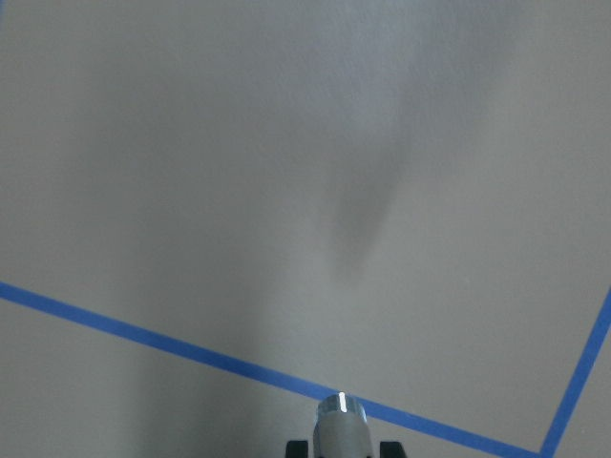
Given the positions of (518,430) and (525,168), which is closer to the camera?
(525,168)

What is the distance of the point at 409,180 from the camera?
282 mm

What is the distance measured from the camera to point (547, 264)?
290 millimetres

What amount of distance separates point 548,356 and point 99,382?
306 millimetres

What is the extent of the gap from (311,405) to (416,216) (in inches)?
5.79

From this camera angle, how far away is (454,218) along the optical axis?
0.938ft

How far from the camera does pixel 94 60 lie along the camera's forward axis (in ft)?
0.889

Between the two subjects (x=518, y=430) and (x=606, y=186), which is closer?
(x=606, y=186)

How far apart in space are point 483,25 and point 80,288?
306mm

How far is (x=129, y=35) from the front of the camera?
26.9cm

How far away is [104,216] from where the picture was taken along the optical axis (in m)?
0.284

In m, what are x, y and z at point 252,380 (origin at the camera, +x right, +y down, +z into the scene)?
(-0.036, 0.104, 0.300)

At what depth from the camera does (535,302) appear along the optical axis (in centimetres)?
29.4

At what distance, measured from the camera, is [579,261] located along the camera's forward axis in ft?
0.951

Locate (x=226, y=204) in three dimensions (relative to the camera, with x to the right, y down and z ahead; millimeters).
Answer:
(-51, -15, 283)

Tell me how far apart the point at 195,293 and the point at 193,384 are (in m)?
0.064

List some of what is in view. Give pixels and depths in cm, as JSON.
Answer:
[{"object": "short silvery pipe", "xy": [340, 428], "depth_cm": 16.4}]

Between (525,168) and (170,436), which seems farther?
(170,436)
